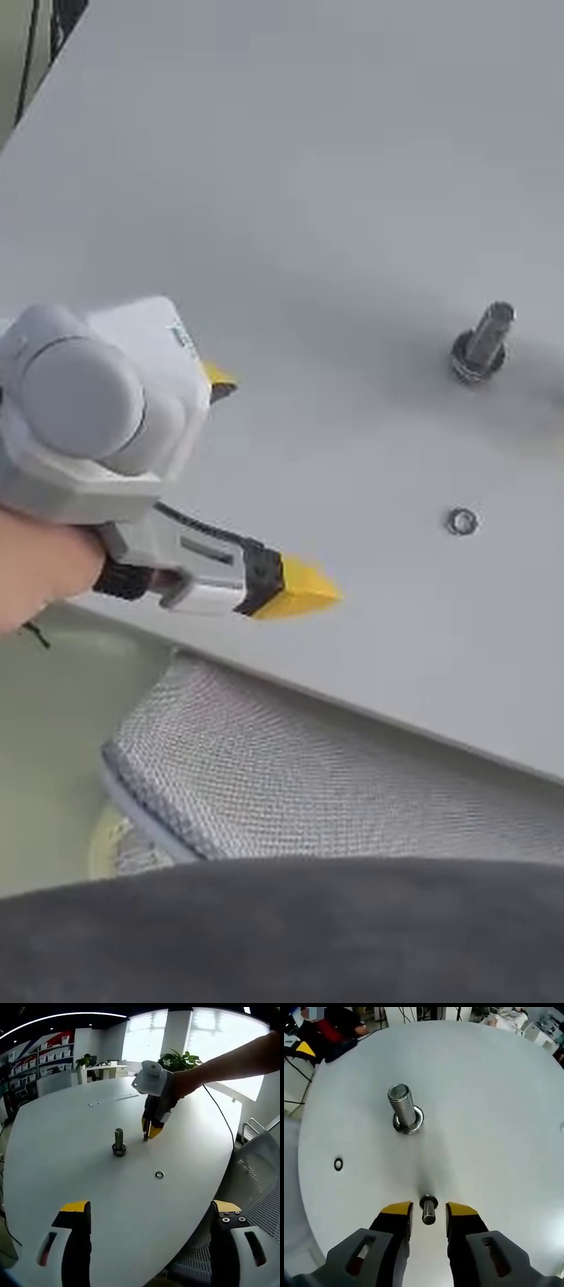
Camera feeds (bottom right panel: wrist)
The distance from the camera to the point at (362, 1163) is 5.8 in.
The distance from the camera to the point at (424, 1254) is 4.6 in.
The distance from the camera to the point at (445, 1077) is 6.8 in.
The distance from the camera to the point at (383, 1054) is 7.8 in.
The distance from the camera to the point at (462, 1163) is 5.6 in.
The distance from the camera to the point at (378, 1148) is 5.9 in.
